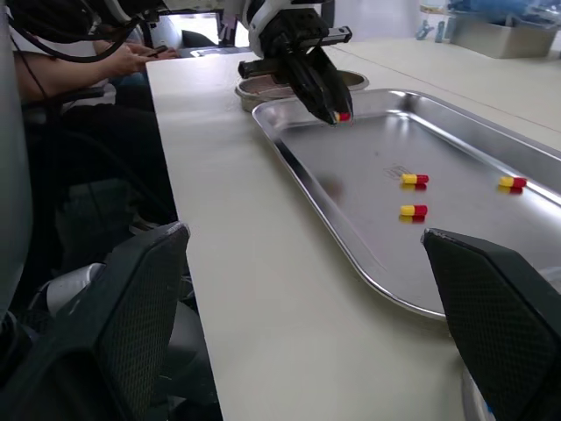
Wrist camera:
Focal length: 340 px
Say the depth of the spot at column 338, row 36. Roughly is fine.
32 centimeters
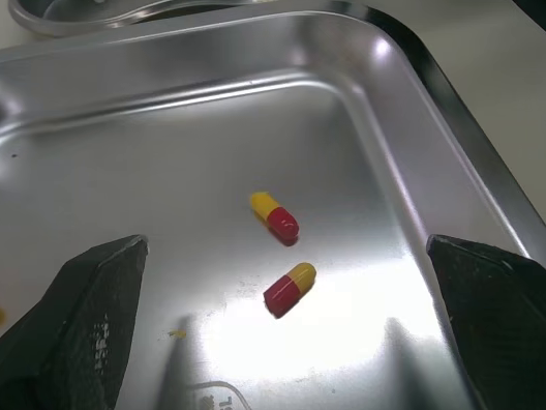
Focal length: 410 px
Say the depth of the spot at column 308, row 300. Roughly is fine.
12 centimeters
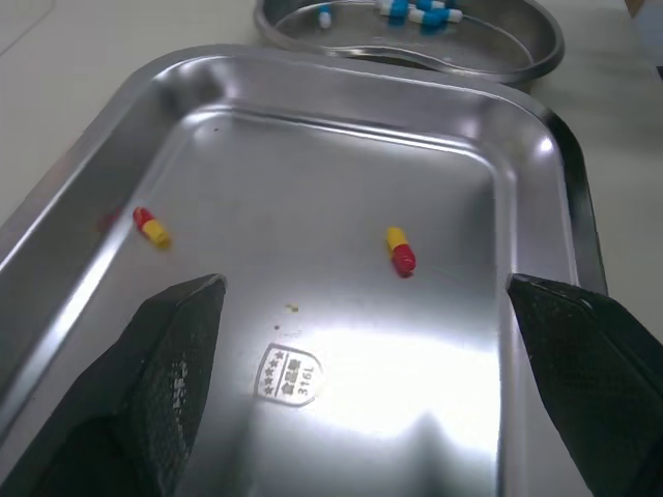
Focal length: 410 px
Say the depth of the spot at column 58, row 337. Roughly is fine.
15 centimeters
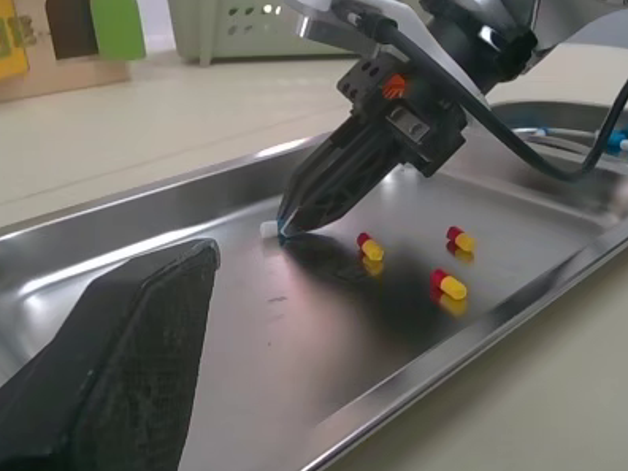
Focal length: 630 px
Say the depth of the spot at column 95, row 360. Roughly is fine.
7 centimeters
